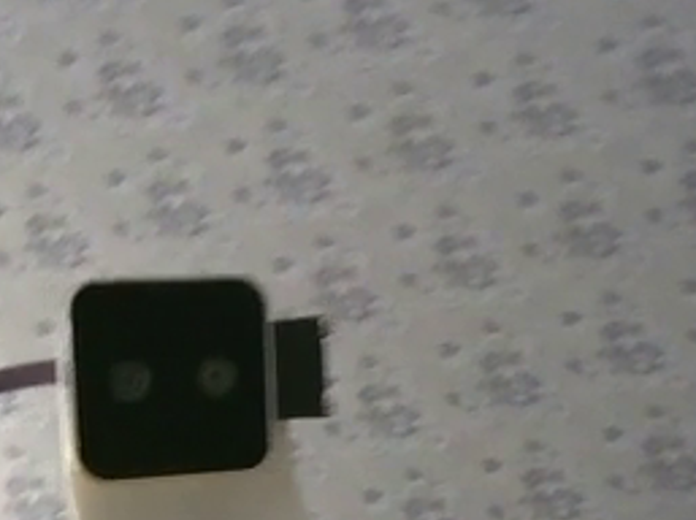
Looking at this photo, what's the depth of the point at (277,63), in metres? 0.75 m.
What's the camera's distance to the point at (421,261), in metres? 0.74 m.
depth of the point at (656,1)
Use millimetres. 747 mm.
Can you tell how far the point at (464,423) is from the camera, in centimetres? 74 cm.
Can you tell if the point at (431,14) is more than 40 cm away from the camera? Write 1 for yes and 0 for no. 1
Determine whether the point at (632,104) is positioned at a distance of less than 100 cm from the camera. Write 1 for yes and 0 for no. 1
